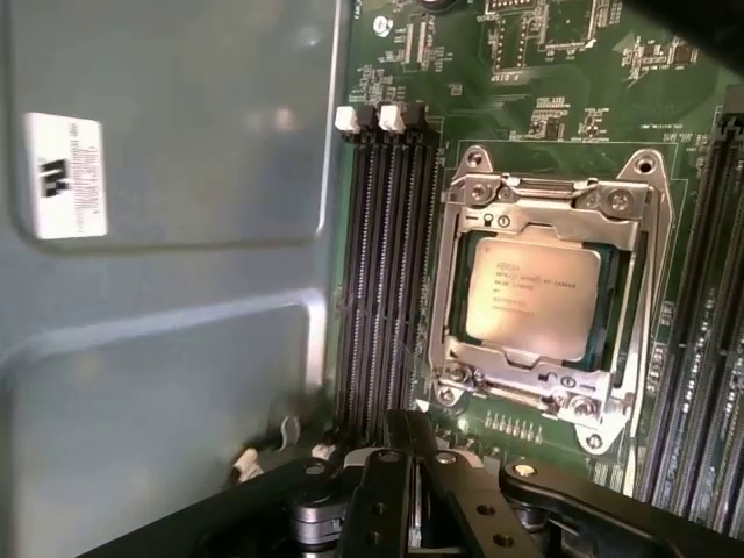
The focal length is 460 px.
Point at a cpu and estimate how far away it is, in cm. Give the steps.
Location: (534, 297)
Edge pixels: (469, 291), (594, 306)
Size in pixels = sqrt((594 - 469)^2 + (306 - 291)^2) = 126 px
Actual size ≈ 4.2 cm
Distance from the camera = focal length * actual size / size in pixels = 460 * 4.2 / 126 = 15.3 cm
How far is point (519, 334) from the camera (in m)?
0.162
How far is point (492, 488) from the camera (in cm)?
9.6
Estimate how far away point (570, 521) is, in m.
0.096
